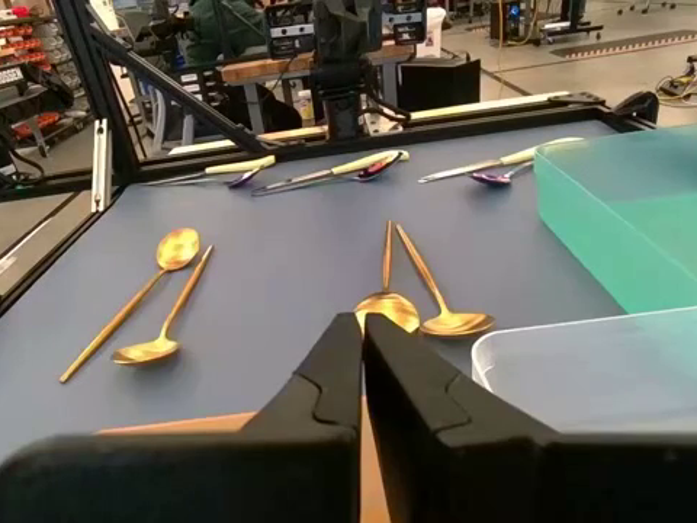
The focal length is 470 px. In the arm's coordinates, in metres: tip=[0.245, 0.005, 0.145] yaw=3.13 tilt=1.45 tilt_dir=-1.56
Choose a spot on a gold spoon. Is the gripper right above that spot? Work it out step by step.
Gold spoon: at (180, 246)
Spot straight below the gripper: below the picture
Offset right in the picture ≈ -0.169 m
Offset up in the picture ≈ 0.357 m
Picture right, in the arm's axes = (cos(yaw), sin(yaw)) = (cos(3.13), sin(3.13)) = (-1.000, 0.012)
Picture up, in the arm's axes = (-sin(yaw), cos(yaw)) = (-0.012, -1.000)
Move = offset right × picture right + offset up × picture up = -0.169 × (-1.000, 0.012) + 0.357 × (-0.012, -1.000) = (0.165, -0.359) m
New position = tip + move = (0.245, 0.005) + (0.165, -0.359) = (0.410, -0.354) m
Distance to move = √(0.165² + (-0.359)²) = 0.395 m
Lined up (within 0.02 m)? 0.395 ≥ 0.02, so no
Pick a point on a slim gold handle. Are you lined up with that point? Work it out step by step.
Slim gold handle: at (122, 314)
Spot straight below the gripper: below the picture
Offset right in the picture ≈ -0.206 m
Offset up in the picture ≈ 0.266 m
Picture right, in the arm's axes = (cos(yaw), sin(yaw)) = (cos(3.13), sin(3.13)) = (-1.000, 0.012)
Picture up, in the arm's axes = (-sin(yaw), cos(yaw)) = (-0.012, -1.000)
Move = offset right × picture right + offset up × picture up = -0.206 × (-1.000, 0.012) + 0.266 × (-0.012, -1.000) = (0.203, -0.268) m
New position = tip + move = (0.245, 0.005) + (0.203, -0.268) = (0.448, -0.263) m
Distance to move = √(0.203² + (-0.268)²) = 0.336 m
Lined up (within 0.02 m)? 0.336 ≥ 0.02, so no
